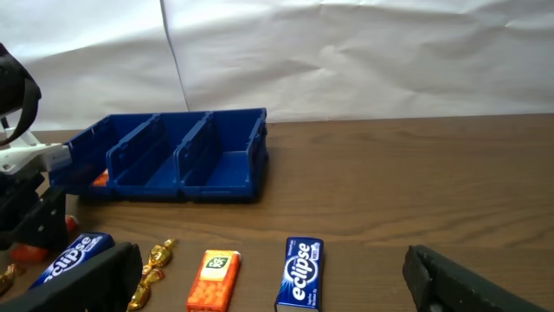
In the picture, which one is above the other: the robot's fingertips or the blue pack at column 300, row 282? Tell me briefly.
The robot's fingertips appear above the blue pack at column 300, row 282 in the picture.
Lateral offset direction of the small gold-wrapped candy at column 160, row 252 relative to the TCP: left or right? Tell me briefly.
Left, that's it.
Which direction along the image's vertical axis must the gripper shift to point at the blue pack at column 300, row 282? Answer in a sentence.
Go down.
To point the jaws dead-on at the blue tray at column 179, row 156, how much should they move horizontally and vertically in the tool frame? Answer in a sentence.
Move 5.2 inches to the left and 4.0 inches down.
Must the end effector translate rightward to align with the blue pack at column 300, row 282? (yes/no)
yes
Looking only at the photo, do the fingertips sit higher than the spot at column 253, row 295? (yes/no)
Yes.
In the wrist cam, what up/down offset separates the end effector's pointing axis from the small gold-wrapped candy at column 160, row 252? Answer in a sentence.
Jog 6.6 inches down.
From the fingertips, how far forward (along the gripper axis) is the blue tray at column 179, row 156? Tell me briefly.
10.0 inches in the pointing direction.
